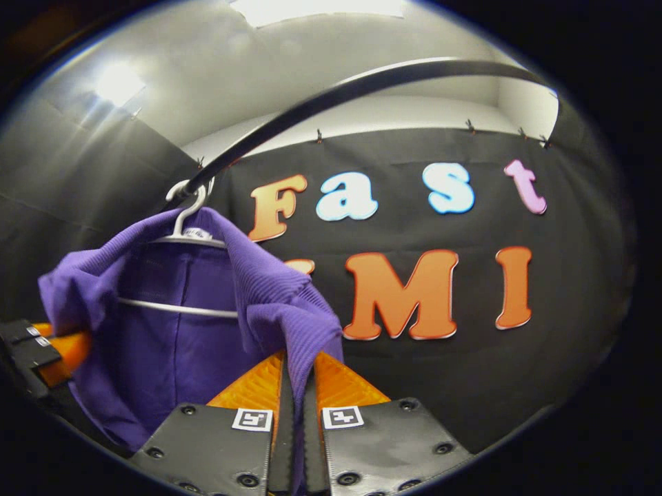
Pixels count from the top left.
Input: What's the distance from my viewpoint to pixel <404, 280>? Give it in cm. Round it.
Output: approximately 75 cm
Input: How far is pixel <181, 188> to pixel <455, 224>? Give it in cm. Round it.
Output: approximately 86 cm
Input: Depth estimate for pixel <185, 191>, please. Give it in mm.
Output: approximately 265 mm
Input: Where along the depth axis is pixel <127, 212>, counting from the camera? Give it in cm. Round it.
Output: approximately 66 cm
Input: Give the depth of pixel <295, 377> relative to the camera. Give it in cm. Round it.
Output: approximately 10 cm
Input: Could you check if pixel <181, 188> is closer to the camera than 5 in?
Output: no
